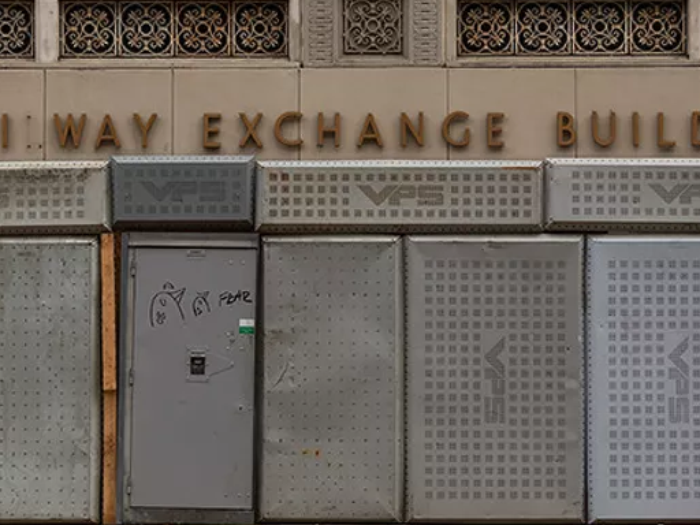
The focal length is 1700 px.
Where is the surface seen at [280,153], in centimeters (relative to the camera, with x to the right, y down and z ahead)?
(-51, -80, 1243)

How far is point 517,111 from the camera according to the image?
1249cm

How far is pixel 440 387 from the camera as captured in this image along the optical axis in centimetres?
1210

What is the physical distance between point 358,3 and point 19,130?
2670 millimetres

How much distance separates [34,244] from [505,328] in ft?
11.2

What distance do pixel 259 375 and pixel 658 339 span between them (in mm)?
2867

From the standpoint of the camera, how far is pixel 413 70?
41.0 ft

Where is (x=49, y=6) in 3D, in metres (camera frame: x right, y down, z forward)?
(-2.21, -1.88, 12.45)

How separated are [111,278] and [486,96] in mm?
3039

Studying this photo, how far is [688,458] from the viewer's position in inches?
478

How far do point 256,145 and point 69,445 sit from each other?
8.40 ft

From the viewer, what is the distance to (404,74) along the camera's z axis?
12.5 meters

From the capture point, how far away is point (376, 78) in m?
12.5

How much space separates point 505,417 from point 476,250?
1208 mm

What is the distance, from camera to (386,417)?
12.1 m

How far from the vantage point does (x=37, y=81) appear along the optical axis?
12.4 meters

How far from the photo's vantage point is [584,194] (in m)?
12.2

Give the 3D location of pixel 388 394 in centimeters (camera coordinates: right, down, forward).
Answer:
(28, 94, 1208)
